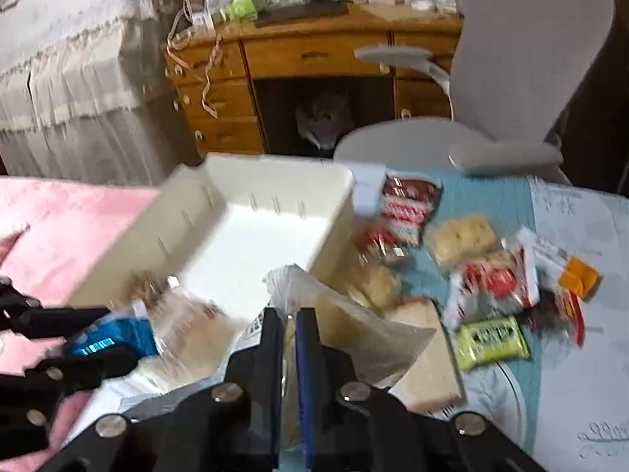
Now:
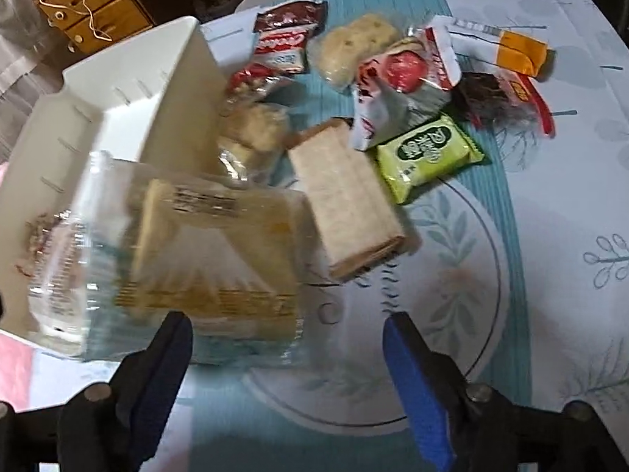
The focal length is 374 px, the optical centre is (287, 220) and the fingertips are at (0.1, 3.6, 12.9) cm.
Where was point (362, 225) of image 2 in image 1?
[432, 382]
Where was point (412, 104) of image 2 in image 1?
[495, 305]
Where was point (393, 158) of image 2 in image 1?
[468, 339]
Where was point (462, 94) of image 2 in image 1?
[531, 307]
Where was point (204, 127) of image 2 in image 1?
[333, 266]
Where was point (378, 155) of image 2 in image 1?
[459, 334]
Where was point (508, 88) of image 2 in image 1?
[560, 305]
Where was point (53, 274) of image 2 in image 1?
[165, 334]
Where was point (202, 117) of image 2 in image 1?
[333, 256]
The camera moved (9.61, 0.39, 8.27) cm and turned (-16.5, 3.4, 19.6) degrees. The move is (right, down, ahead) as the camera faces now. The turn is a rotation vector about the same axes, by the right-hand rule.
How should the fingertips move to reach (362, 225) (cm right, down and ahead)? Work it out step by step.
In image 1: (432, 382)
Lens distortion: too large to triangulate
Depth ≈ 25.0 cm
Right of the camera = (x − centre x) × depth / focal length = (362 − 287) × 25.0 / 374 = 5.0 cm
Down from the camera = (y − centre y) × depth / focal length = (225 − 220) × 25.0 / 374 = 0.3 cm
Offset = (right, down, depth) − fingertips = (5.0, 0.3, 25.0) − (0.1, 3.6, 12.9) = (4.9, -3.3, 12.1) cm
Between the fingers? no
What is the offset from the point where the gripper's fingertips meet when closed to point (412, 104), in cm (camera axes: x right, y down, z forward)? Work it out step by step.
In image 1: (495, 305)
Lens distortion: too large to triangulate
Depth ≈ 26.3 cm
Right of the camera ≈ 9.5 cm
Down from the camera ≈ -8.8 cm
Offset = (right, down, depth) − fingertips = (9.5, -8.8, 26.3) − (0.1, 3.6, 12.9) = (9.4, -12.4, 13.4) cm
Between the fingers? no
